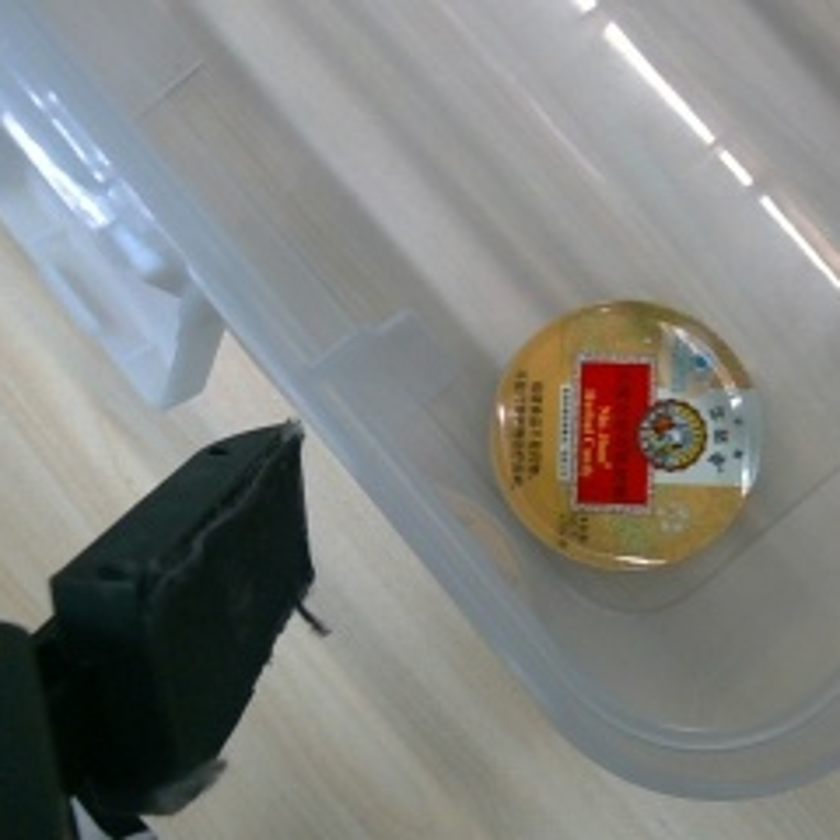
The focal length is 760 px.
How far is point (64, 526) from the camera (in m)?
0.22
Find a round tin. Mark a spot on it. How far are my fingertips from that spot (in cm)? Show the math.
Where the fingertips would meet: pixel (594, 463), depth ~ 11.2 cm
Round tin: pixel (628, 432), depth ~ 19.5 cm
Forward = object depth - fingertip depth = 19.5 - 11.2 = 8.3 cm
Right of the fingertips ~ 1.5 cm
Down from the fingertips ~ -0.3 cm
Distance = sqrt(forward**2 + right**2 + down**2) = sqrt(8.3**2 + 1.5**2 + (-0.3)**2) = 8.4 cm
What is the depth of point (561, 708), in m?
0.22
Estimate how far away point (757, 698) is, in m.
0.22
